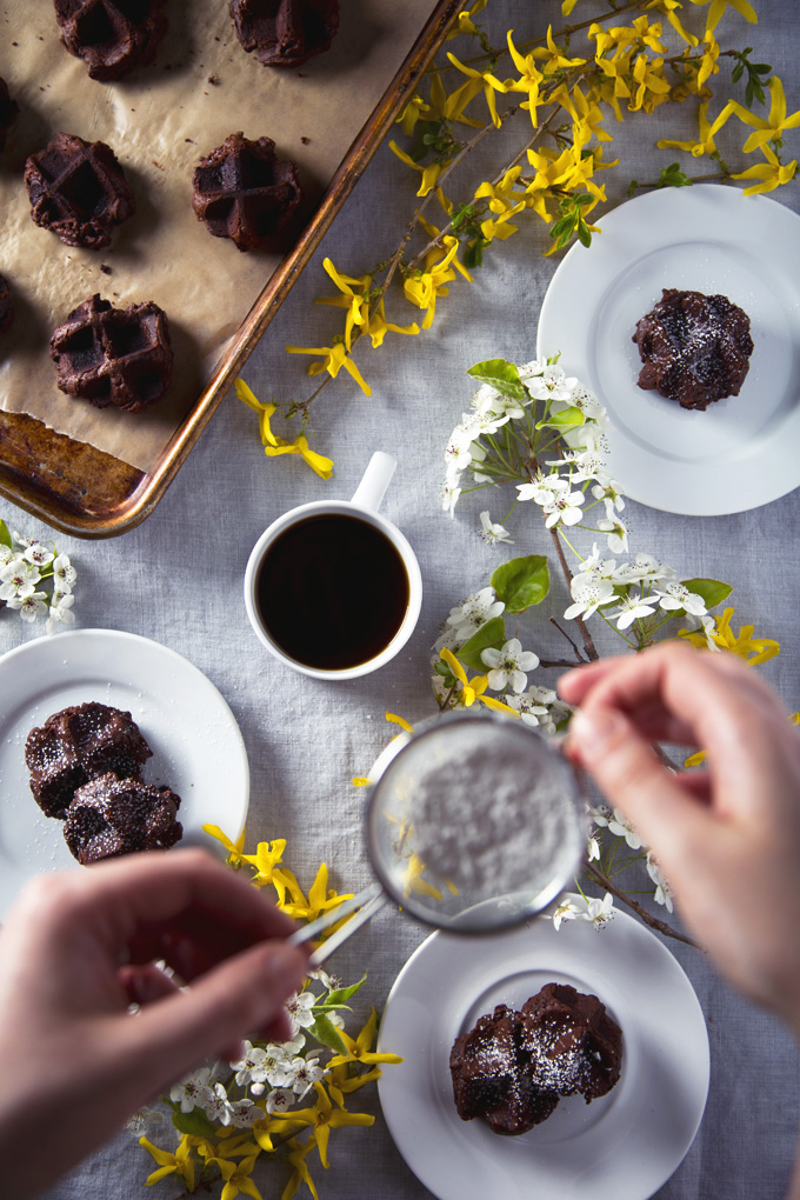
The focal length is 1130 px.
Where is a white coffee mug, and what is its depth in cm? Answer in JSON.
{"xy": [365, 515], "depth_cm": 53.2}
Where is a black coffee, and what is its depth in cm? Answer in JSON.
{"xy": [331, 592], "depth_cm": 54.4}
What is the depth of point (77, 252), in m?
0.53
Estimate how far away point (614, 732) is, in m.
0.38
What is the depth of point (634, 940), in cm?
53.2
